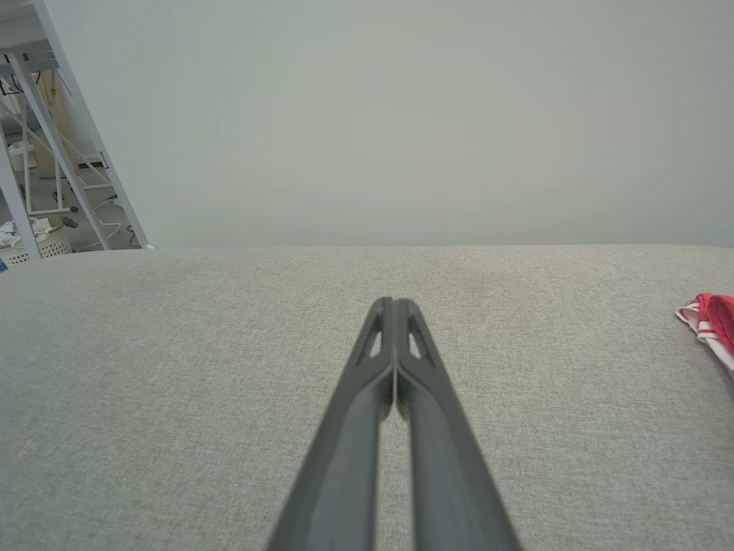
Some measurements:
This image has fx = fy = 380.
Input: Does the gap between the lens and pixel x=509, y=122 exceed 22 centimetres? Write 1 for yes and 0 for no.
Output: 1
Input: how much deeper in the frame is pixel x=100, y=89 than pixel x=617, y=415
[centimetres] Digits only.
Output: 47.8
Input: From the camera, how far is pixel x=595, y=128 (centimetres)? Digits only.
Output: 52.3
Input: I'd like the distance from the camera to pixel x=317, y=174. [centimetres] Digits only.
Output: 67.9
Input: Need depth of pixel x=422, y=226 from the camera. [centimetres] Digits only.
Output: 67.7
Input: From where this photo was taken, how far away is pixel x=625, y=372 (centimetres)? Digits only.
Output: 25.3
